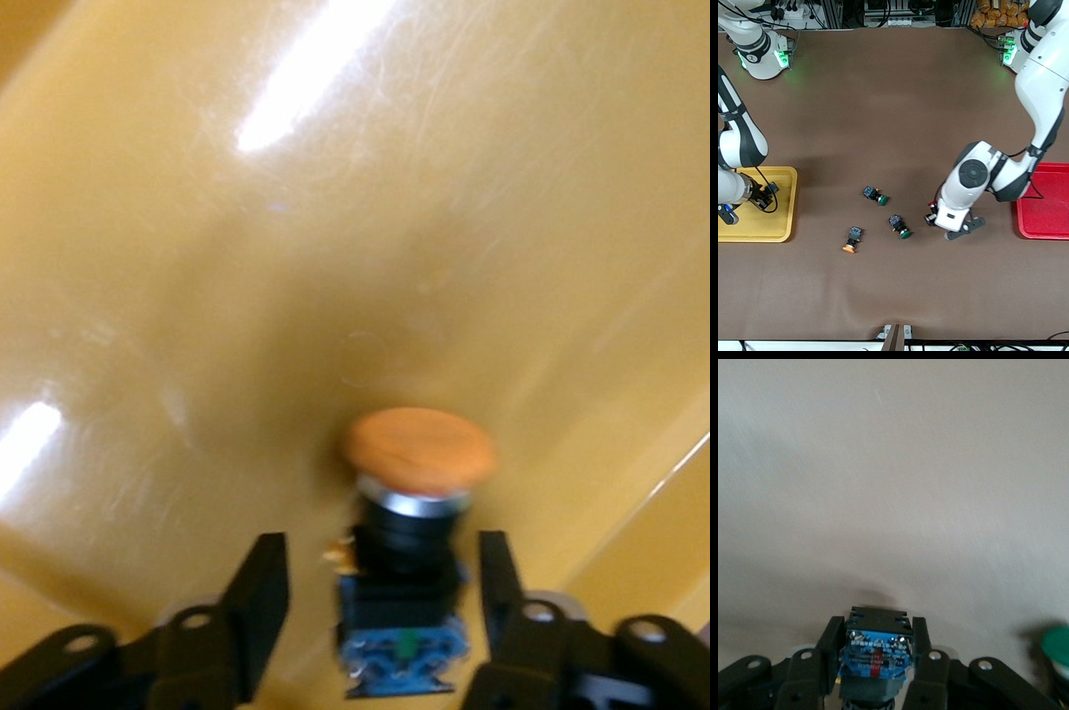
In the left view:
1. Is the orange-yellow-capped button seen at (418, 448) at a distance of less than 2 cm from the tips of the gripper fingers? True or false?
false
